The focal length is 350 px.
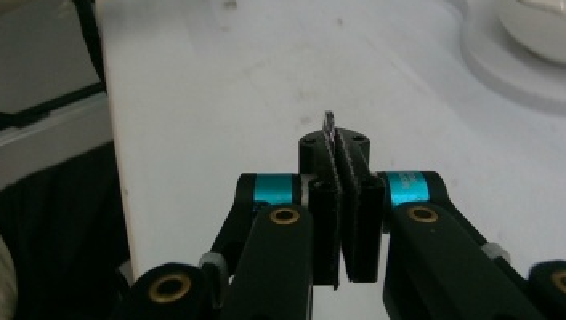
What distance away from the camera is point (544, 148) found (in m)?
0.236

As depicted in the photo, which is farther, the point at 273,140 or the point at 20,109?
the point at 20,109

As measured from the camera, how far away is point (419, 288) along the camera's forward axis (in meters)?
0.060

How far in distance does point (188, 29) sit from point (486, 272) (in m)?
0.446

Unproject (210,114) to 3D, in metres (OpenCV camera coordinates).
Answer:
(-0.068, -0.044, 0.332)

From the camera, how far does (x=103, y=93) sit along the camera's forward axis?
153.5 cm

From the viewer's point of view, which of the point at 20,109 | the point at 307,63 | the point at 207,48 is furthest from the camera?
the point at 20,109

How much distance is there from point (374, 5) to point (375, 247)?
363mm

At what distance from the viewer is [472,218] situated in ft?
0.719

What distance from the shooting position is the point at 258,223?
70 millimetres

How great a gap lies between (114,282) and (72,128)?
49.03 inches

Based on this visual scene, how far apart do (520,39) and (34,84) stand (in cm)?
204.6

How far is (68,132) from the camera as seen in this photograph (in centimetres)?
143.8

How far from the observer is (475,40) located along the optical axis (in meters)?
0.293

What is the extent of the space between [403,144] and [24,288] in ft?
1.379

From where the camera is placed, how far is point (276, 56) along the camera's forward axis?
36.1 cm

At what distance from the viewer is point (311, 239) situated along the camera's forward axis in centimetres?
6.6

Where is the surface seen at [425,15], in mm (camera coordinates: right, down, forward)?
(148, -150, 349)

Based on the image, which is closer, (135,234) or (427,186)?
(427,186)

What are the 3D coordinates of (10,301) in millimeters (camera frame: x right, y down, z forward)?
(-280, 146, 371)

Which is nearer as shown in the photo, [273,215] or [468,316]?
[468,316]

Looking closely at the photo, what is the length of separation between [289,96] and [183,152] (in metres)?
0.108

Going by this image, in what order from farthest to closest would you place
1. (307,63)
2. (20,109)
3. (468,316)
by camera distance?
(20,109)
(307,63)
(468,316)
